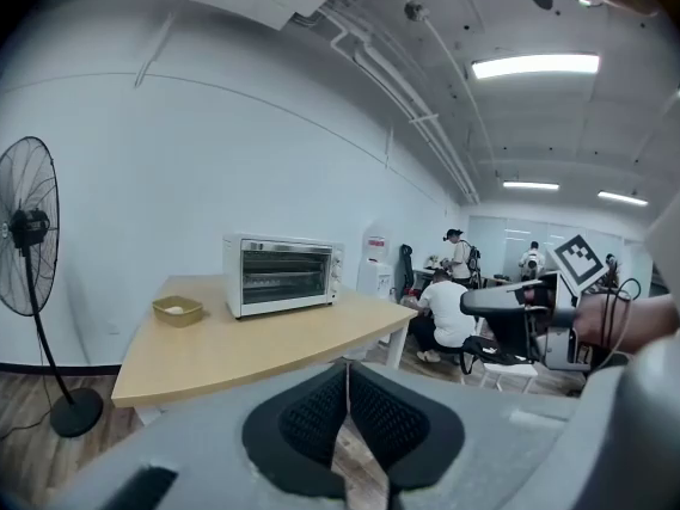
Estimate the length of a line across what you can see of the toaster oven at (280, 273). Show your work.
Physical size ≈ 24.7 cm
Endpoints: (277, 312), (283, 238)
Size in pixels = √((283 - 277)² + (312 - 238)²) = 74 px
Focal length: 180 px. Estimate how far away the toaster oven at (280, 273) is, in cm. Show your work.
Distance from the camera = focal length × physical size / size in pixels = 180 × 24.7 / 74 = 60.1 cm
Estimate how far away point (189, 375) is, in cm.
25.3
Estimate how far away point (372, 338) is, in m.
0.57
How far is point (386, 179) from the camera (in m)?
2.17
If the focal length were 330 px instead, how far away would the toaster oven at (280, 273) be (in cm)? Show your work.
Distance from the camera = focal length × physical size / size in pixels = 330 × 24.7 / 74 = 110.1 cm
